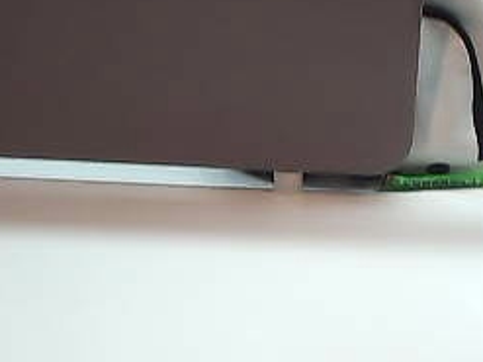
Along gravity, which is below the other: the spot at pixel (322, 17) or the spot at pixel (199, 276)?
spot at pixel (199, 276)
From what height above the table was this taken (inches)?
10.0
